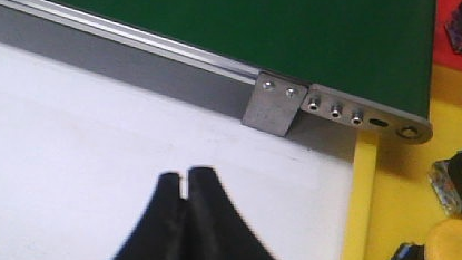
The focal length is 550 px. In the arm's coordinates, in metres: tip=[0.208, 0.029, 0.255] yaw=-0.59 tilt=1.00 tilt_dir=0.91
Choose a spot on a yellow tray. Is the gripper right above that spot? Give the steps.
Yellow tray: at (386, 238)
Spot straight below the gripper: below the picture
Gap right in the picture: about 0.153 m
Gap up in the picture: about 0.080 m
Picture right, in the arm's axes = (cos(yaw), sin(yaw)) = (cos(-0.59), sin(-0.59)) = (0.831, -0.556)
Picture up, in the arm's axes = (-sin(yaw), cos(yaw)) = (0.556, 0.831)
Move = gap right * picture right + gap up * picture up = 0.153 * (0.831, -0.556) + 0.080 * (0.556, 0.831) = (0.172, -0.019) m
New position = tip + move = (0.208, 0.029) + (0.172, -0.019) = (0.380, 0.010) m
Distance to move = sqrt(0.172^2 + (-0.019)^2) = 0.173 m
Lined up (within 0.02 m)? 0.173 >= 0.02, so no
